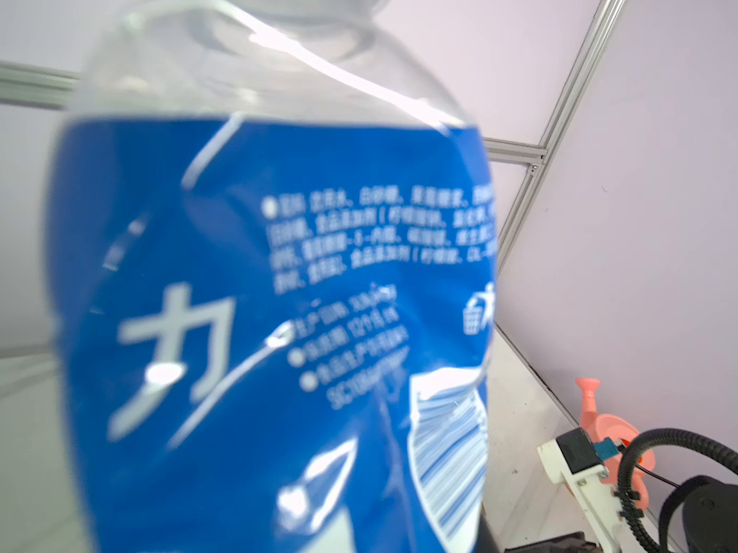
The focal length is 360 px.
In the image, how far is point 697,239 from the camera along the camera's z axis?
1.829 ft

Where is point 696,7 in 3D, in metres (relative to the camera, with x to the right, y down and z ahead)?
(0.529, -0.405, 0.537)

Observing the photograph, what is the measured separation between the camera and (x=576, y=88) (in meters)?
0.709

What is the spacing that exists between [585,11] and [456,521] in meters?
0.857

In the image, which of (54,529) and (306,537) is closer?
(306,537)

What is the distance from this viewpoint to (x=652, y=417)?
637 millimetres

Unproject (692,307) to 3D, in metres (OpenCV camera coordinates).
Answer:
(0.550, 0.050, 0.569)

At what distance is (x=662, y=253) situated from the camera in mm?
605

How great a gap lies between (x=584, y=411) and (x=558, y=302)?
0.251 meters

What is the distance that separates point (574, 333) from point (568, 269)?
134 mm

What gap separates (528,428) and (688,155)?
0.531 metres

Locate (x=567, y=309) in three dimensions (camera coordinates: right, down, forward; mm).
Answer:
(452, 71, 782)

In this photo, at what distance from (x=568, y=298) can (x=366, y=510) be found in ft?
2.772

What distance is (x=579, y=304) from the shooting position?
2.475 feet

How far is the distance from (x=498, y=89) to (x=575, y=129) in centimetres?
20.7

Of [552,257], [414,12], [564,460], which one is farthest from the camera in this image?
[552,257]

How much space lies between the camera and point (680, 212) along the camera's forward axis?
57.6 centimetres

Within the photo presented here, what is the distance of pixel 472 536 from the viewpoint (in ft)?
0.219

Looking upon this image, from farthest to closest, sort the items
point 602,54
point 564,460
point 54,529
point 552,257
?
point 552,257, point 602,54, point 54,529, point 564,460

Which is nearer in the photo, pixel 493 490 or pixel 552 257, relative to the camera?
pixel 493 490

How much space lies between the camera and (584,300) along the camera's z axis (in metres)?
0.744

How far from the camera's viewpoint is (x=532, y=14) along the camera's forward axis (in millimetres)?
609

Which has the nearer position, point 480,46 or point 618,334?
point 480,46
